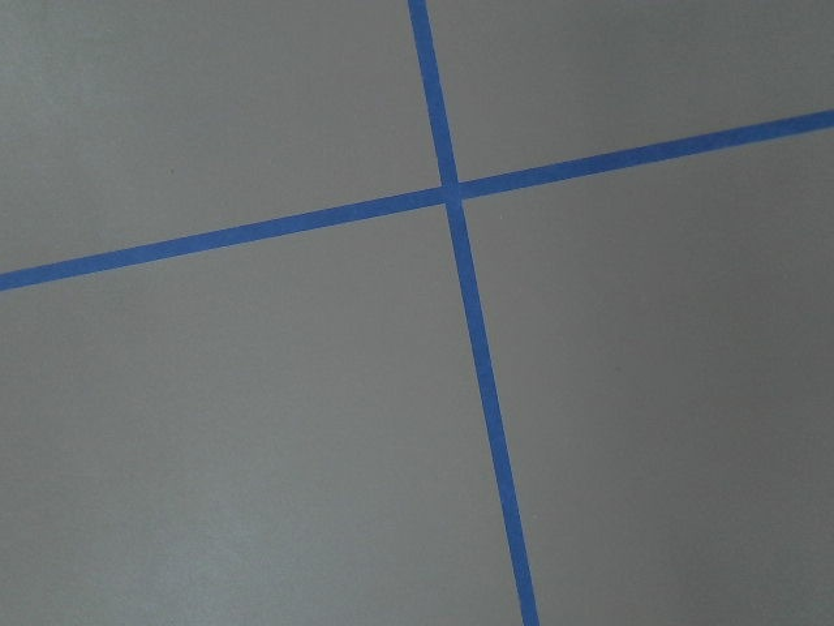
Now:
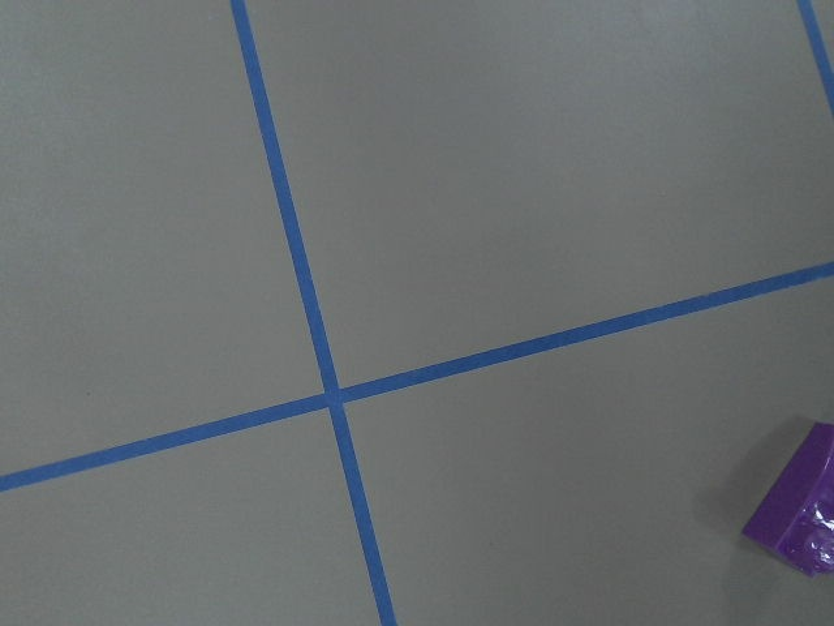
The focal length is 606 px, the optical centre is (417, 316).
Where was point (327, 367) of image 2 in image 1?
[446, 155]
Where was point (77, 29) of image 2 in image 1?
out of view
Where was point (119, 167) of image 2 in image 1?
out of view
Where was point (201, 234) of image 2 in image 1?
out of view
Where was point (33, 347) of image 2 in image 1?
[108, 113]
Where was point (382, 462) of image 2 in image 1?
[502, 270]
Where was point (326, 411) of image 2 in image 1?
[442, 207]
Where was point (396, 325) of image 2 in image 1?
[531, 110]
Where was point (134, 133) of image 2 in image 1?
out of view
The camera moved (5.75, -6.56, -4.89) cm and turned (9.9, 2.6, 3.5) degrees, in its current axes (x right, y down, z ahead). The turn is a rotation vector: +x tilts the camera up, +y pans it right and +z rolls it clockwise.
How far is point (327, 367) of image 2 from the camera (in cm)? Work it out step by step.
Same point in image 1: (446, 155)
Lens distortion: small
Corrected for the turn = (446, 155) rotated by (-9.9, -2.6, -3.5) degrees = (412, 263)
Disparity in y = 263 - 367 = -104 px
Pixels from centre = 263 - 316 = -53 px
Depth = (focal length * move down - pixels from centre * move ahead) / disparity = (606 * (-6.56) - (-53) * (-4.89)) / (-104) = (-3975.36 - 259.17) / (-104) = -4234.53 / (-104) = 40.7 cm
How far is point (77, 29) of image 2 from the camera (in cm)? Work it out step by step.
Same point in image 1: out of view, so can't triangulate
Depth by eye: about 42.1 cm
